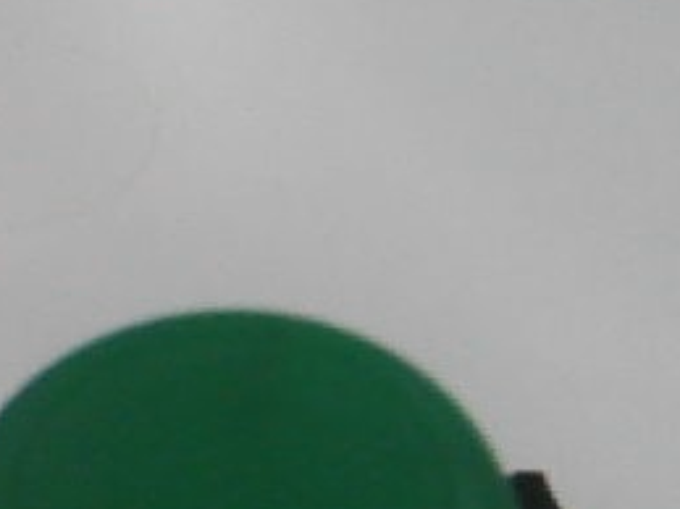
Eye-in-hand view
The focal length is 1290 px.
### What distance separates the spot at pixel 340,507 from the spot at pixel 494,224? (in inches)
My estimate is 5.4 in.

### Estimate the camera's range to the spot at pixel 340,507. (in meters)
Around 0.083 m.

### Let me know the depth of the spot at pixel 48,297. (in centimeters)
20.0 cm or so.

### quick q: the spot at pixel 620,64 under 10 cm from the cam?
no

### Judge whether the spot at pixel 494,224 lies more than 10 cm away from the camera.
yes

